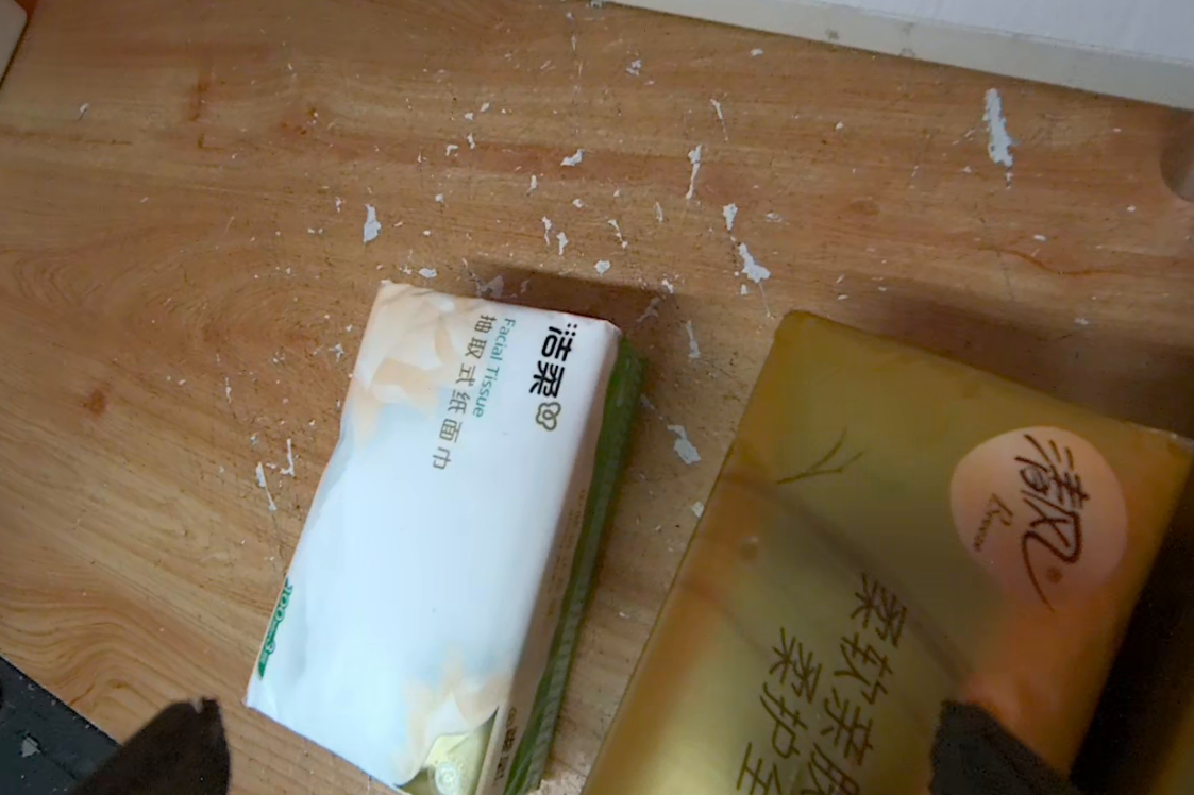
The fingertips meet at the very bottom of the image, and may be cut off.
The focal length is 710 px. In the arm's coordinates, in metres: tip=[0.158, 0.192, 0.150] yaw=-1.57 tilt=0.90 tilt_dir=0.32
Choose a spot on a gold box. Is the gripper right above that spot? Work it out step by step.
Gold box: at (857, 636)
Going straight down, the gripper lands at: (700, 710)
Offset right in the picture: about 0.032 m
Offset up in the picture: about 0.013 m
Picture right, in the arm's axes = (cos(yaw), sin(yaw)) = (cos(-1.57), sin(-1.57)) = (0.001, -1.000)
Picture up, in the arm's axes = (-sin(yaw), cos(yaw)) = (1.000, 0.001)
Move = offset right * picture right + offset up * picture up = 0.032 * (0.001, -1.000) + 0.013 * (1.000, 0.001) = (0.013, -0.032) m
Goal = tip + move = (0.158, 0.192) + (0.013, -0.032) = (0.171, 0.160) m
Distance to move = sqrt(0.013^2 + (-0.032)^2) = 0.035 m
Lined up (within 0.02 m)? 0.035 >= 0.02, so no
